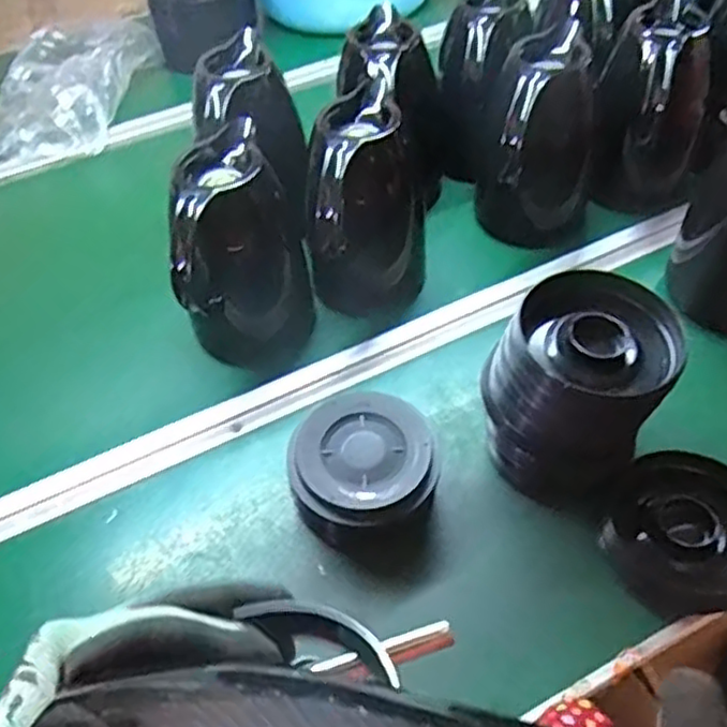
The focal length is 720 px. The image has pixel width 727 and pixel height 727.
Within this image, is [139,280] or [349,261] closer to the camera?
[349,261]

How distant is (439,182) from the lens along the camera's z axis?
0.909 meters

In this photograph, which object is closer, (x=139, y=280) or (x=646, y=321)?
(x=646, y=321)

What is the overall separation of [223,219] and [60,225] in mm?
347

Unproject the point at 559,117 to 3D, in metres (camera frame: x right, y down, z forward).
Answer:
(0.198, -0.249, 0.733)

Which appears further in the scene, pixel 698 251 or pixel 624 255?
pixel 624 255

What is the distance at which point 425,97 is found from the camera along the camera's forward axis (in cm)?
86.3

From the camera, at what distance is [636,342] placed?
536 millimetres

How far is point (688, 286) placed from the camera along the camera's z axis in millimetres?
733

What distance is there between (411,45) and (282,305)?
32.1 cm

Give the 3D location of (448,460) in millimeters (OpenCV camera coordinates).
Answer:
(77, 87, 651)

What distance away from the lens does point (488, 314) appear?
759mm

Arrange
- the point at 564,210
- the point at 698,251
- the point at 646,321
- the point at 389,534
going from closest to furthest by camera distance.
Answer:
the point at 646,321 < the point at 389,534 < the point at 698,251 < the point at 564,210

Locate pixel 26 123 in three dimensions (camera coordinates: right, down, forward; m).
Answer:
(-0.466, -0.331, 1.001)

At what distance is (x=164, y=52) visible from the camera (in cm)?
110.8

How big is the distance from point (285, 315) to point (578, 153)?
1.172ft

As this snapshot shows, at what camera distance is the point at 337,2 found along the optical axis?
1173 millimetres

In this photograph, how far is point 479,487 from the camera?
63.5 cm

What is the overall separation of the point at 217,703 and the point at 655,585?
433mm

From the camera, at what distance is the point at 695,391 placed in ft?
2.207

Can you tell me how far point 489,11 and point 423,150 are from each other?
0.173 meters

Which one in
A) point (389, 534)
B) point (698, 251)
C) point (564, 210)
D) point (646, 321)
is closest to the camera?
point (646, 321)

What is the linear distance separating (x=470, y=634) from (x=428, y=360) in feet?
0.887
